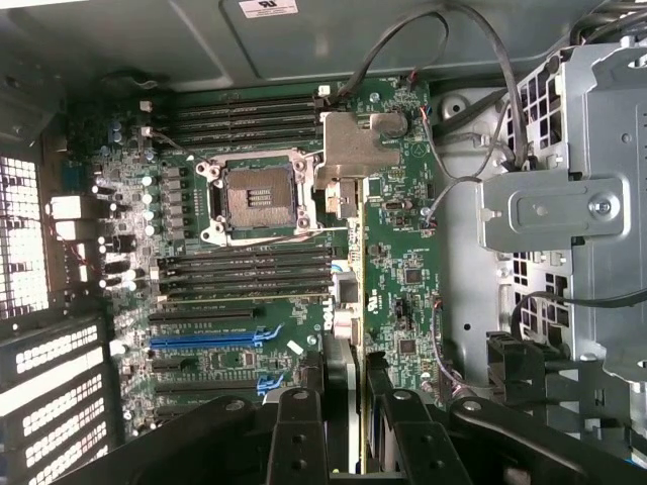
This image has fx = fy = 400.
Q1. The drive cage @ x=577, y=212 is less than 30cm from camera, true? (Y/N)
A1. Y

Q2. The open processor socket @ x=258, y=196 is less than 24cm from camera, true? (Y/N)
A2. N

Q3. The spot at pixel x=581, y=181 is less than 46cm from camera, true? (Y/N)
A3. Y

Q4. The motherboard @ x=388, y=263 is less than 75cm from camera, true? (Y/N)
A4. Y

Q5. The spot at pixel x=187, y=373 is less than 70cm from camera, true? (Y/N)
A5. Y

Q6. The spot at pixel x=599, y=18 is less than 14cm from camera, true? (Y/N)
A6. N

